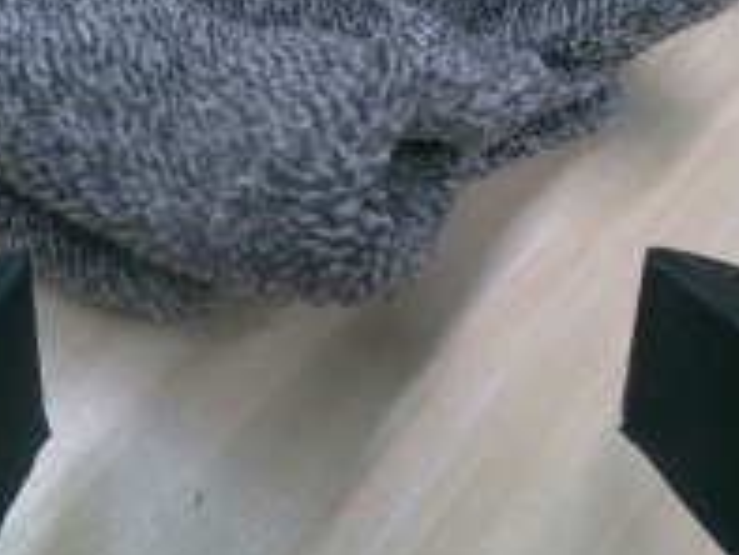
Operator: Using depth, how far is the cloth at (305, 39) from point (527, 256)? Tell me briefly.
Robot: Around 7.3 centimeters.
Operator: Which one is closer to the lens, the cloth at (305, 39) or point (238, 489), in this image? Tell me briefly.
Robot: The cloth at (305, 39), it seems.
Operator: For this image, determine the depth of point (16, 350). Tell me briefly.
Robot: 8.2 centimeters, roughly.
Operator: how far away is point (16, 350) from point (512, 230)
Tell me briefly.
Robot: I'd say 10.8 centimeters.
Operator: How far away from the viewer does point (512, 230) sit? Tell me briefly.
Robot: 16.6 centimeters.
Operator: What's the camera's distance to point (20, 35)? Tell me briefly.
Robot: It's 11.0 centimeters away.
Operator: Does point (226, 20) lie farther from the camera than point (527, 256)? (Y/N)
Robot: N.
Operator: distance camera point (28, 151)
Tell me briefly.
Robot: Depth: 10.7 centimeters.
